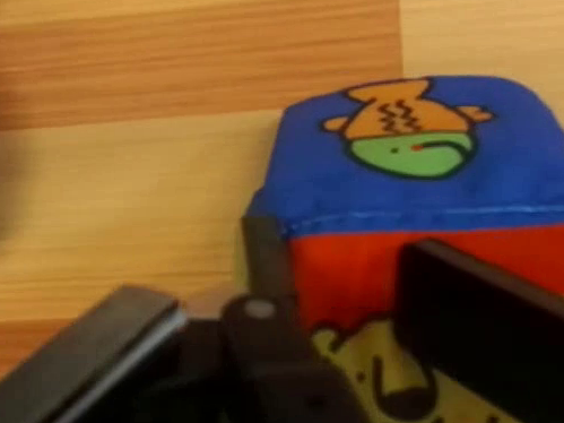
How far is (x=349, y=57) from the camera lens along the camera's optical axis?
9.44 inches

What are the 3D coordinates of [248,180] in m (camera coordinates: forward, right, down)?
(0.251, -0.011, -0.009)

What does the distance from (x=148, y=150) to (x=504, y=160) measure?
11.5cm

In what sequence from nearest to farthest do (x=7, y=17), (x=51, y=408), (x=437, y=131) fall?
(x=51, y=408) → (x=437, y=131) → (x=7, y=17)

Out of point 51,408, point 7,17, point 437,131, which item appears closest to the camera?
point 51,408

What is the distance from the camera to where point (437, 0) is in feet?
0.769

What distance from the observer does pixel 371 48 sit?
0.783 feet

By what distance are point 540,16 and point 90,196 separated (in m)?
0.142

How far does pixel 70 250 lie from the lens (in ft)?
0.855

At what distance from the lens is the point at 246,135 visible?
0.813ft

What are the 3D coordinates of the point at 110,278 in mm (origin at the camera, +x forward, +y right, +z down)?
(261, -55, 21)

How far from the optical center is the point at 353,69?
240 millimetres

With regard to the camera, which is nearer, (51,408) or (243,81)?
(51,408)

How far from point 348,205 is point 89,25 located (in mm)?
117

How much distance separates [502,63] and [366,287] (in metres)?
0.104

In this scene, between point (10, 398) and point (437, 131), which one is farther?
point (437, 131)

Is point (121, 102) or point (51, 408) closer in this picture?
point (51, 408)

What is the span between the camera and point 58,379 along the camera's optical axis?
0.339 feet

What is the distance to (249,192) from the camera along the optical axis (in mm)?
251

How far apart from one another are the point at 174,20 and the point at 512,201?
121mm

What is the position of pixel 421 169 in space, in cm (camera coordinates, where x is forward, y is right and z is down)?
(17.8, 2.9, -0.9)

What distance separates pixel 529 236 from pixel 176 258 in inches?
4.94

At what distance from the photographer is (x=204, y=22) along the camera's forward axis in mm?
242
